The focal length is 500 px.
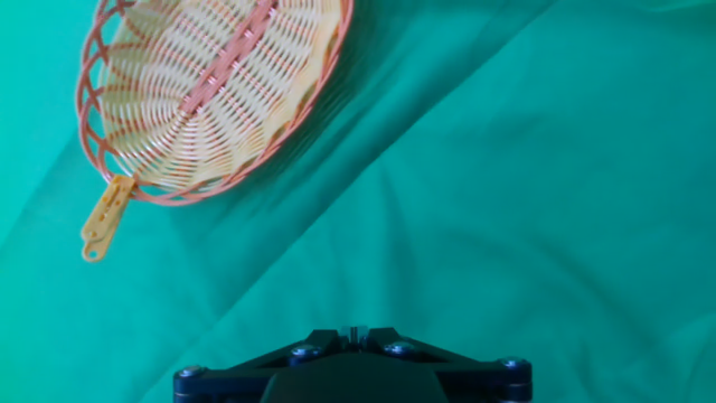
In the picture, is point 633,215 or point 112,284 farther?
point 112,284

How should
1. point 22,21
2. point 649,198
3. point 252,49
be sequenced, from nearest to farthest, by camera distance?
point 649,198, point 252,49, point 22,21

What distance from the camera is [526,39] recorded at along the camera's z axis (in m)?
0.274

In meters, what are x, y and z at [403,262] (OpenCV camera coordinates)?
(0.026, 0.041, 0.318)

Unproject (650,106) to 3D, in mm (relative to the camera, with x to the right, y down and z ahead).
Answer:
(148, -46, 260)

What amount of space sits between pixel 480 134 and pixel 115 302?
31.0 cm

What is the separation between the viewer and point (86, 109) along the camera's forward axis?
33.0 centimetres

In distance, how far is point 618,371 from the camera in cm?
28.7

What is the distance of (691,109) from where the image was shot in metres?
0.254

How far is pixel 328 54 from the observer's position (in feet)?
0.928

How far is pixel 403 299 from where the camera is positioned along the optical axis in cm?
32.2

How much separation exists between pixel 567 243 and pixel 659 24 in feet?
0.397

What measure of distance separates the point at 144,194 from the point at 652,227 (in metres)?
0.298

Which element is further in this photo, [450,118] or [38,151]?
[38,151]

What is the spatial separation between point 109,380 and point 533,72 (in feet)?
1.308

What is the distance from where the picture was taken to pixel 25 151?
409 millimetres

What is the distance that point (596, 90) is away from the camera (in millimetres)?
267

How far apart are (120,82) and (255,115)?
9.7cm

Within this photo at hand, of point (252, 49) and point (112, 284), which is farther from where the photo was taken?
point (112, 284)

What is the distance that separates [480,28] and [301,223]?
0.163 m

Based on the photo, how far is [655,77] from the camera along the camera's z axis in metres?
0.257

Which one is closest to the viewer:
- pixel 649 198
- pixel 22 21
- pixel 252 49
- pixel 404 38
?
pixel 649 198

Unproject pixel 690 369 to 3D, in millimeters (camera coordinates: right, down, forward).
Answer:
(179, 94, 275)
